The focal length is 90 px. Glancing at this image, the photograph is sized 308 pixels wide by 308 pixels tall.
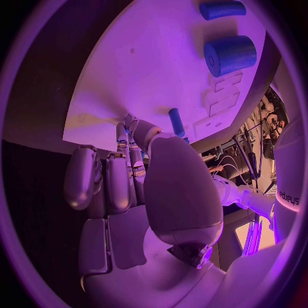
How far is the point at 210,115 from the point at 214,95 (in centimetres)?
4.5

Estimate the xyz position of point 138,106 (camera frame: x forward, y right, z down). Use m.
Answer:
(0.127, -0.021, -0.059)

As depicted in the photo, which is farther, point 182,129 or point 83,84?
point 182,129

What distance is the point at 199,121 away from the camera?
0.200 m

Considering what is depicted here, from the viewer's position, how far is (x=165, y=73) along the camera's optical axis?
88mm

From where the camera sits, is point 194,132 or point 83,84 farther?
point 194,132

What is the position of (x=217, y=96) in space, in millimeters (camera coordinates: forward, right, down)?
(108, 110, -77)

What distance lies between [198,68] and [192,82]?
21 mm

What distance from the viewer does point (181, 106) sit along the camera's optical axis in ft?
0.472

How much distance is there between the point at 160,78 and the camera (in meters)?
0.092

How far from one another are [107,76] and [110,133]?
108mm

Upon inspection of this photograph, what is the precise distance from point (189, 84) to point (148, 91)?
6.1 centimetres

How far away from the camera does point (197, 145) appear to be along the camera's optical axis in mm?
426

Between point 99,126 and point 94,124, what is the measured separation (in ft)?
0.035

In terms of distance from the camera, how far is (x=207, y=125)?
0.213 metres

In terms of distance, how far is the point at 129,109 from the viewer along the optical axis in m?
0.127

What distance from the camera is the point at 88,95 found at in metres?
0.083

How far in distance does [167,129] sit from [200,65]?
134 mm

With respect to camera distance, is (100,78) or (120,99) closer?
(100,78)

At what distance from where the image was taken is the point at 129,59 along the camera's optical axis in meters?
0.066

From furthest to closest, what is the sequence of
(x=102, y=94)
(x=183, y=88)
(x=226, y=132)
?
(x=226, y=132) → (x=183, y=88) → (x=102, y=94)

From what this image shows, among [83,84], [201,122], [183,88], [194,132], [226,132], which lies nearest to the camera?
[83,84]

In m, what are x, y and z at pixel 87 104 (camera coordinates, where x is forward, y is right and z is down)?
(0.093, -0.090, -0.055)
